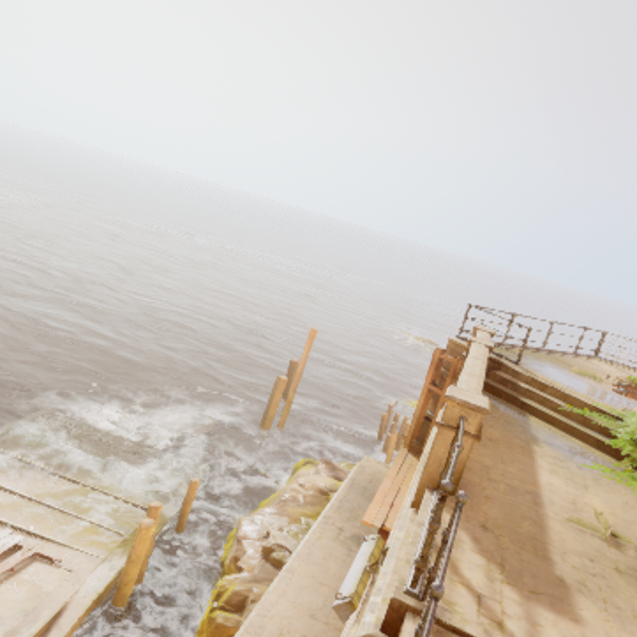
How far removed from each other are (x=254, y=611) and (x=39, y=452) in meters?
11.3

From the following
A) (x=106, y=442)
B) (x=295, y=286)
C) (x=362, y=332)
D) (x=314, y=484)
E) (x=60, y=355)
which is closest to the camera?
(x=314, y=484)

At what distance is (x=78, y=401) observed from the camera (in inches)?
995

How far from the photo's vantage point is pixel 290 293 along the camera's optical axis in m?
71.9

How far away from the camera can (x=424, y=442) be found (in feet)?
52.1

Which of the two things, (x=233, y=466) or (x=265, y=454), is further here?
(x=265, y=454)

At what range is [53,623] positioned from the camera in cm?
1199

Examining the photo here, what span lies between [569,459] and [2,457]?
54.3 ft

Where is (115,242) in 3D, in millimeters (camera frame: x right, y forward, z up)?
(-26115, 71139, 9752)

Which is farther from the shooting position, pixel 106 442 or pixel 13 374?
pixel 13 374

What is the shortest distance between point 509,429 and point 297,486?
1028 cm

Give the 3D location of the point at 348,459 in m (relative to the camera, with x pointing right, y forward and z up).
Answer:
(1.40, 27.95, -6.92)

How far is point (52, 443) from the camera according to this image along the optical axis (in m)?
19.5

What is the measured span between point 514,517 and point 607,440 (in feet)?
17.5

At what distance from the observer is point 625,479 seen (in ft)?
32.2

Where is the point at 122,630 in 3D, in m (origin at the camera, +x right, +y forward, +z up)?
(-4.82, 13.77, -7.63)

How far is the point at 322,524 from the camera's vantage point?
1418cm

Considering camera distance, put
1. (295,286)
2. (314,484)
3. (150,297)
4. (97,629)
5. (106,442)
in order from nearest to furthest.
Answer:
1. (97,629)
2. (314,484)
3. (106,442)
4. (150,297)
5. (295,286)

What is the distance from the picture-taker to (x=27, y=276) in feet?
142

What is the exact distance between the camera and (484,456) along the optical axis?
8.84 m

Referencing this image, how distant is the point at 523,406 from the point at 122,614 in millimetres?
10744

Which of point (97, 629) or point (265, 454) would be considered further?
point (265, 454)

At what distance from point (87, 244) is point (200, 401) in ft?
139
